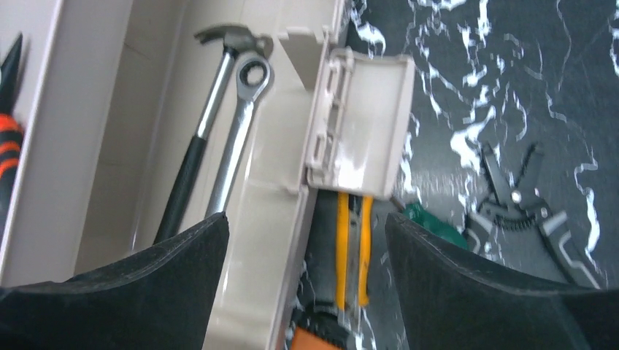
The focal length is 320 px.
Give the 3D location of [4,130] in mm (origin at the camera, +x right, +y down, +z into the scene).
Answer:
(-200, -31, 205)

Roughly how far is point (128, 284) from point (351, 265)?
22.6cm

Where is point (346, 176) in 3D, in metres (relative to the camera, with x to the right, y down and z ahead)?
(0.023, -0.001, 0.203)

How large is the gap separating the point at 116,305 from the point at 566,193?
1.038 ft

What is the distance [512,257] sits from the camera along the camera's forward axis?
261 mm

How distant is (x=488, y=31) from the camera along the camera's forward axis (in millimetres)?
281

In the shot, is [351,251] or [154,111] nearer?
[351,251]

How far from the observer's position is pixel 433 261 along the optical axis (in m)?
0.091

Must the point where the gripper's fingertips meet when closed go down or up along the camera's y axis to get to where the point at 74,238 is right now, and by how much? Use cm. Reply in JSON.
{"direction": "down", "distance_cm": 2.2}

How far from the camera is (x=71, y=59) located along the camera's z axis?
18.0 cm

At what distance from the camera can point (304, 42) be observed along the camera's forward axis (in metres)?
0.214

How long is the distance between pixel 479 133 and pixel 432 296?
0.227 metres

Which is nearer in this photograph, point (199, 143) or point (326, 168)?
point (326, 168)

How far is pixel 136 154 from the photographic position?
1.049 feet

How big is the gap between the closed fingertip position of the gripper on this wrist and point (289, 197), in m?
0.154

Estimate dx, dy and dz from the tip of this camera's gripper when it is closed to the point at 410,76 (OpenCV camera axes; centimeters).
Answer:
(7.0, -8.0, 4.6)

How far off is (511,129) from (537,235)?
92 mm

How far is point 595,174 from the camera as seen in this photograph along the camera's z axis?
254mm

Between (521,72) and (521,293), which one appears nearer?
(521,293)

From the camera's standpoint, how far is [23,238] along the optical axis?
17.2 centimetres

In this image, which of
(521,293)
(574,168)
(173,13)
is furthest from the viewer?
(173,13)

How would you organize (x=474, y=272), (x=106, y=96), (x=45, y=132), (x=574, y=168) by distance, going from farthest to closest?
(x=574, y=168) → (x=106, y=96) → (x=45, y=132) → (x=474, y=272)

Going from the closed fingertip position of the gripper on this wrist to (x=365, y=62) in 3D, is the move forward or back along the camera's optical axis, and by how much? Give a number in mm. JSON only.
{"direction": "forward", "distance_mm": 57}

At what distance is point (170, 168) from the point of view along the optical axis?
33.3 centimetres

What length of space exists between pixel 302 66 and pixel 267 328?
23.7 centimetres

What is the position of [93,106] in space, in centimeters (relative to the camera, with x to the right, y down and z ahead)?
(-13.8, -4.6, 19.9)

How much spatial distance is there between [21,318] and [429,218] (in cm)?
25.0
